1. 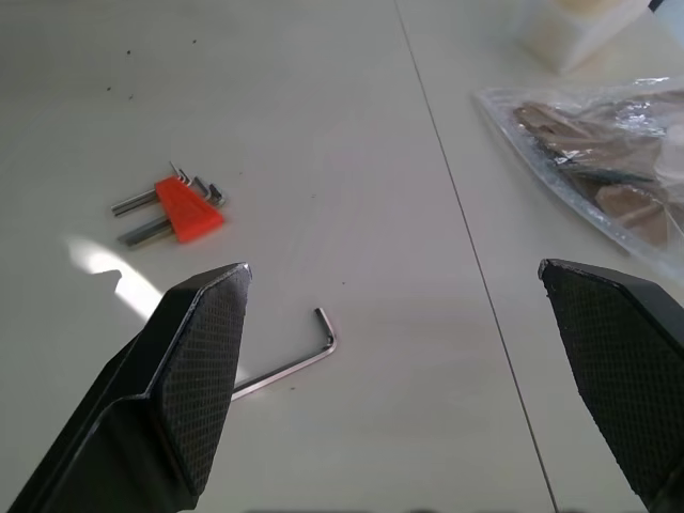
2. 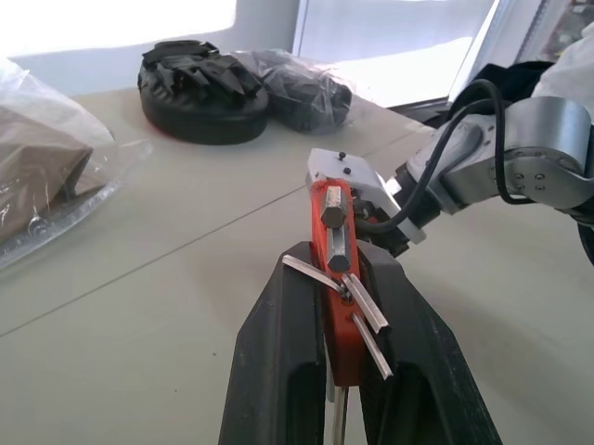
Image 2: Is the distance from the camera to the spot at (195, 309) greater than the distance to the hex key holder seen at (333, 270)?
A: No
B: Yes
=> B
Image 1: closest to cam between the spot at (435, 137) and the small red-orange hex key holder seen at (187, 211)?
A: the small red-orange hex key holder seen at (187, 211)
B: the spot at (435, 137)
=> A
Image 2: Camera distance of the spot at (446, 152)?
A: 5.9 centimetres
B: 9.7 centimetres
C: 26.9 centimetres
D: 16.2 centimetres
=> C
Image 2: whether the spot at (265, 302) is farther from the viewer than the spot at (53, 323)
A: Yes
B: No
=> B
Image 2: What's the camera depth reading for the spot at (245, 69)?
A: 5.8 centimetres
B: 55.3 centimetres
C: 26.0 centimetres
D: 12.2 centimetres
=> B
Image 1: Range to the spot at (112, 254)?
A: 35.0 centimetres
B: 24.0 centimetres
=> B
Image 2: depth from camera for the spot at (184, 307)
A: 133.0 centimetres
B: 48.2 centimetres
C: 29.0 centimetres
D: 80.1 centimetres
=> C
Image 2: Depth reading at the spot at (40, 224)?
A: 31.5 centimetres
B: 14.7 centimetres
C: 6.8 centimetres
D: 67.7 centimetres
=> A
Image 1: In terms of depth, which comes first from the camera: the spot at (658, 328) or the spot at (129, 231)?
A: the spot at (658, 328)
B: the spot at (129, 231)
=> A
